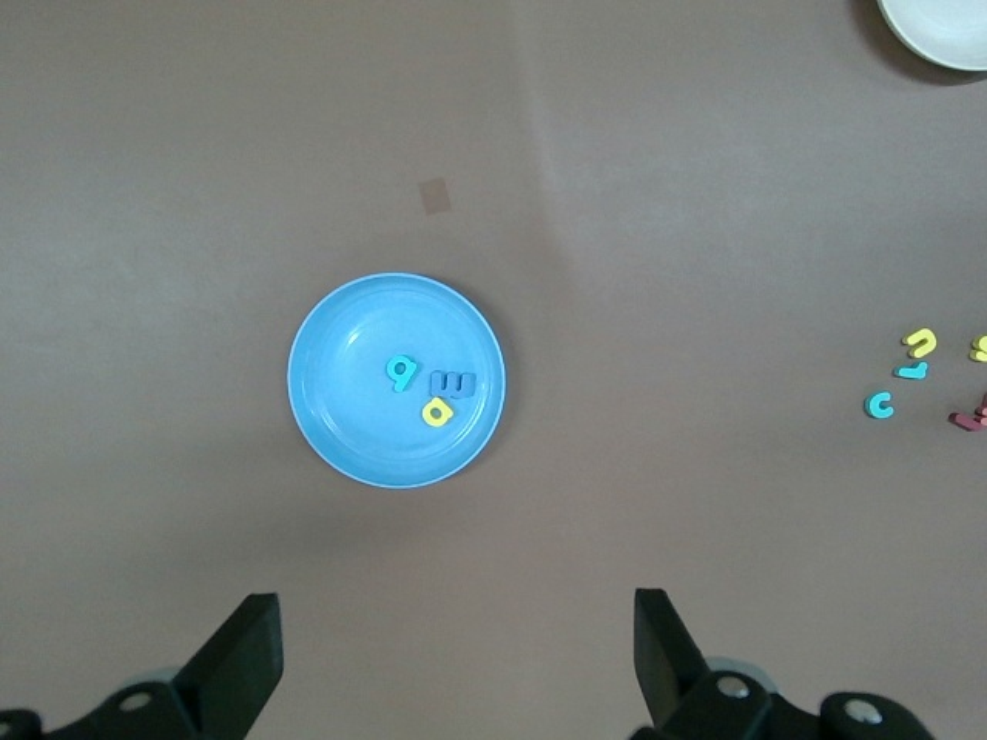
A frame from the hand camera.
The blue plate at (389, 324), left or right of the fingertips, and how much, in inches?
left 3.6 in

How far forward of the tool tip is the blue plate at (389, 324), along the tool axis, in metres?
0.399 m

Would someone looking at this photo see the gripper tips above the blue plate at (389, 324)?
no

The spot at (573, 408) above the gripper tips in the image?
yes

